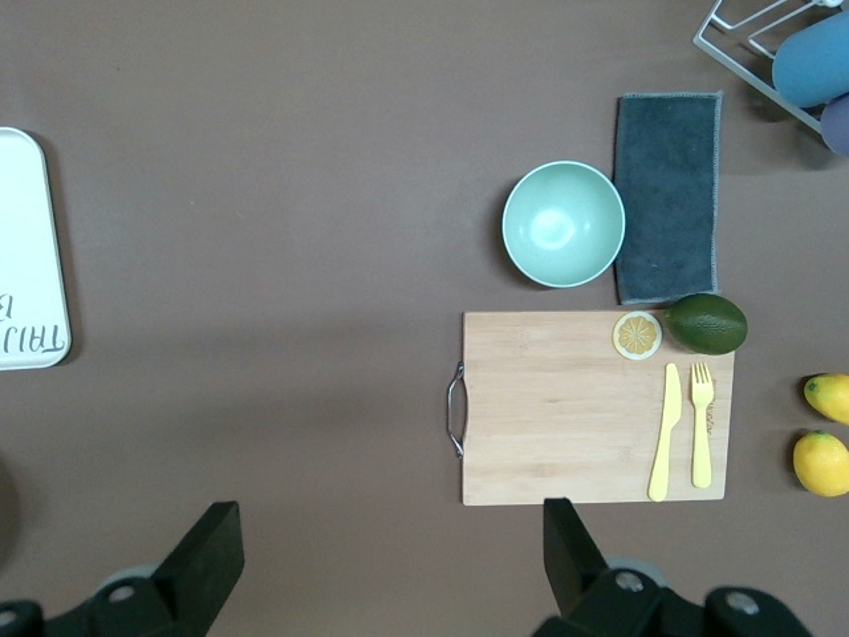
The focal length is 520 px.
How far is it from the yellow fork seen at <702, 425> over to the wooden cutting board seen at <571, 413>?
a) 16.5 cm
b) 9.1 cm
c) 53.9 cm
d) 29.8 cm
a
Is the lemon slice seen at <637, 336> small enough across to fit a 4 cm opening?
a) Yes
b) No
b
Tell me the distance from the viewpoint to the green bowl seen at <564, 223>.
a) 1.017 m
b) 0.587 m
b
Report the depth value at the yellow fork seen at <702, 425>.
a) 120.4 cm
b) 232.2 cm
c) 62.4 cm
c
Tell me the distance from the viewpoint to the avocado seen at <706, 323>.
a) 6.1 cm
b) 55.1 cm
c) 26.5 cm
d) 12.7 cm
b
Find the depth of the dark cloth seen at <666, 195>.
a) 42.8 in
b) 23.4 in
b
